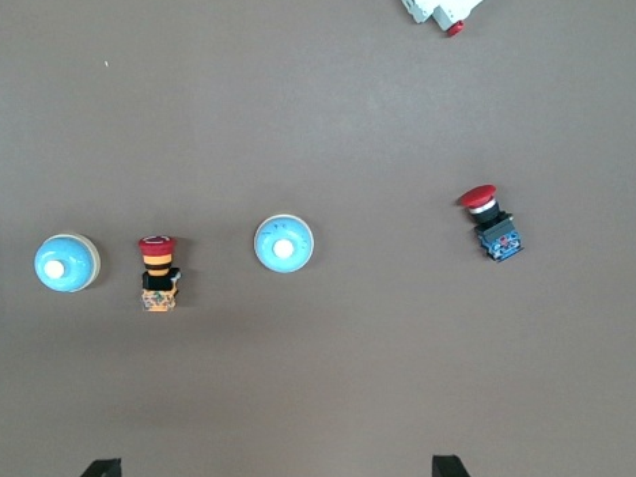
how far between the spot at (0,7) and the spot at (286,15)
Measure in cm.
28.5 cm.
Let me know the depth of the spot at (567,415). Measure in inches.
24.6 in.
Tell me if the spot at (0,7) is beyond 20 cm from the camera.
Yes.
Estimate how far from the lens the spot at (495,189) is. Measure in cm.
55.5 cm.
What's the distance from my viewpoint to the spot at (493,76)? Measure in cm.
56.2 cm.
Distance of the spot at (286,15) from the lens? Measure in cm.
54.5 cm.
